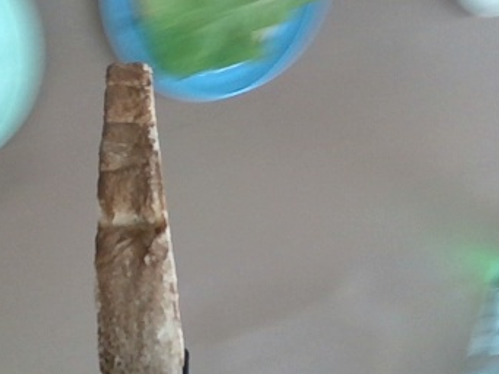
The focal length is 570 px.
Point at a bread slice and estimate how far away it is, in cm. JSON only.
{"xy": [136, 275], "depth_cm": 13.1}
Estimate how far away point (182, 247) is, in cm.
60.4
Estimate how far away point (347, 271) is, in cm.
74.2
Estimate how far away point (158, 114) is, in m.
0.52
